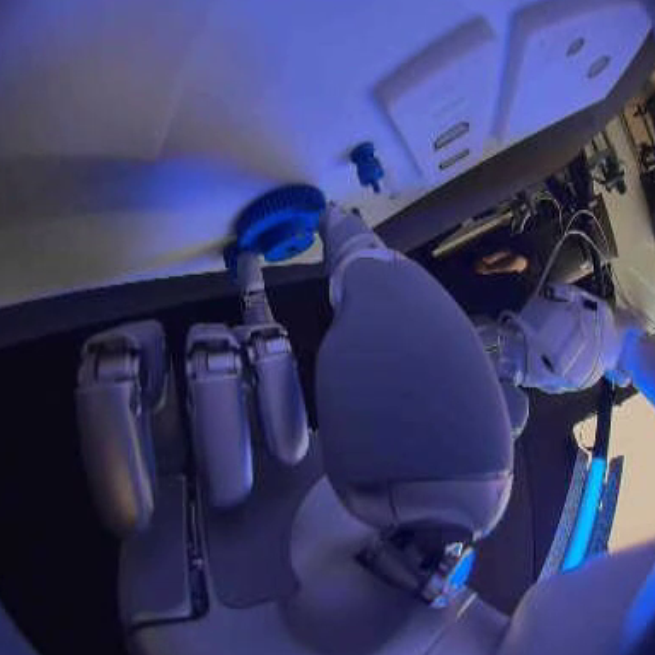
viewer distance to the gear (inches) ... 4.7
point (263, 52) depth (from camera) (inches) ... 1.7
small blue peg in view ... Yes
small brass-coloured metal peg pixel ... Small brass-coloured metal peg not visible
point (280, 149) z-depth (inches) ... 3.3
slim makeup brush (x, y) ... Not in view
